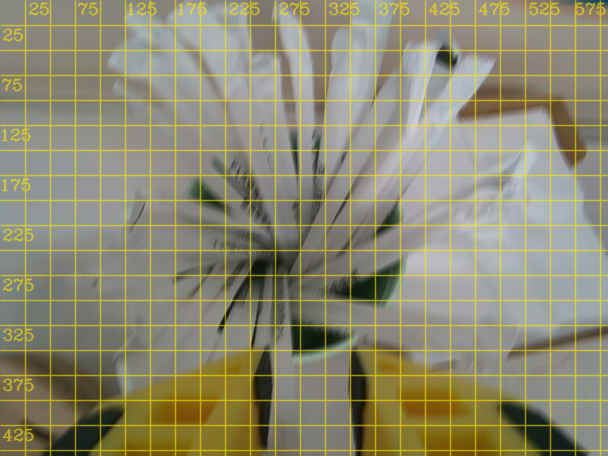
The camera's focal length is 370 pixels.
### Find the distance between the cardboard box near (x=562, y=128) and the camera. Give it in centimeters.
34.1

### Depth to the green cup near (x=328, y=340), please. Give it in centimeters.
16.5

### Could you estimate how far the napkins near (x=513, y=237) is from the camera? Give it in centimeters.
30.2

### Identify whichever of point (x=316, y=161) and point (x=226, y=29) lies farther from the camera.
point (x=316, y=161)

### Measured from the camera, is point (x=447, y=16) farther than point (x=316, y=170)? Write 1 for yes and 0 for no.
1

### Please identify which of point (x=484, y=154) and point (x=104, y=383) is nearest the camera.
point (x=104, y=383)

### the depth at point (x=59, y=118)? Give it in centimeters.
33.6

